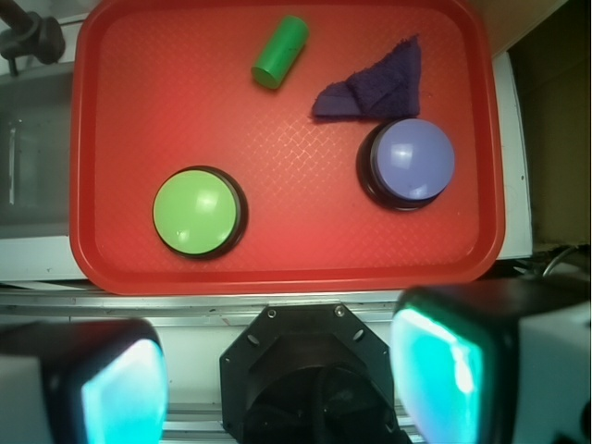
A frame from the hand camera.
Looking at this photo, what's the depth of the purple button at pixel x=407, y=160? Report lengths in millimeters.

255 mm.

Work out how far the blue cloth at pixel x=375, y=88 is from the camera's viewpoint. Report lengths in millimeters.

266 mm.

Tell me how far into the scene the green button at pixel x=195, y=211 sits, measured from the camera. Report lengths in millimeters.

249 mm.

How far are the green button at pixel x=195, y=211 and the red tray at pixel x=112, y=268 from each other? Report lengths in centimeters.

10 cm.

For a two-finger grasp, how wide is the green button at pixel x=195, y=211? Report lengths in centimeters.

7 cm.

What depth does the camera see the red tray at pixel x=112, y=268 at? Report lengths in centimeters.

28 cm.

